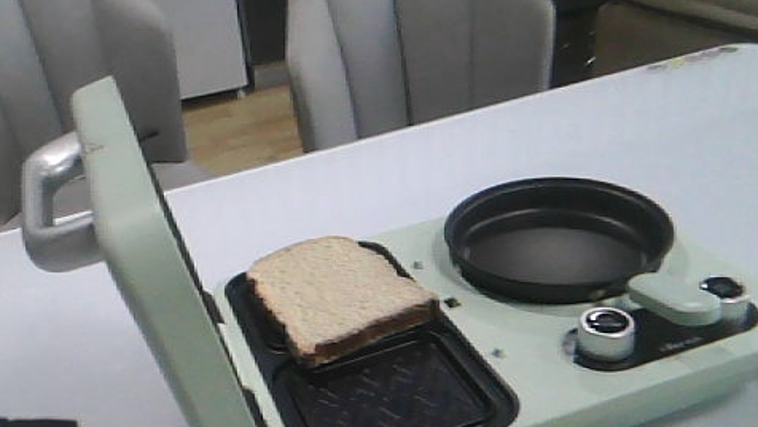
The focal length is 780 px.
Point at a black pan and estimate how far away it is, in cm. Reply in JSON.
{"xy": [548, 239], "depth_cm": 62.4}
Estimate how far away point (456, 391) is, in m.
0.490
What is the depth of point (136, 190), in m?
0.350
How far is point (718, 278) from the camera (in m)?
0.514
